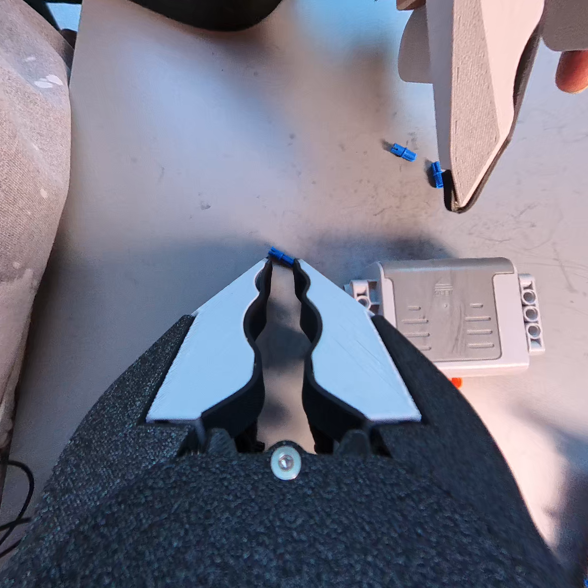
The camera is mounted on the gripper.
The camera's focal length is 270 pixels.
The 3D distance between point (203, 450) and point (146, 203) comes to 14.4 centimeters.
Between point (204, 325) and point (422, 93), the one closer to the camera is point (204, 325).
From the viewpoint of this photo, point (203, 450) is 6.3 centimeters away.
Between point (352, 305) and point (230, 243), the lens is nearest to point (352, 305).
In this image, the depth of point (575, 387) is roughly 15.7 centimeters.
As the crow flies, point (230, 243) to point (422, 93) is 15.4 centimeters.
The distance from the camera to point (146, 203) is 15.4 centimeters.
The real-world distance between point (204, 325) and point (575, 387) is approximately 20.4 centimeters.
